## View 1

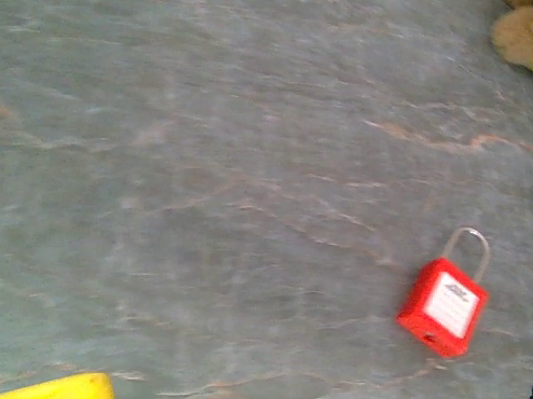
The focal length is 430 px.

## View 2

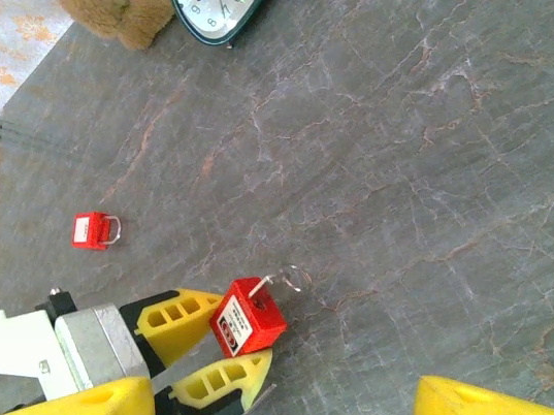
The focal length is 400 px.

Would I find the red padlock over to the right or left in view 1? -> Right.
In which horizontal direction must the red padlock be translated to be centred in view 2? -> Right.
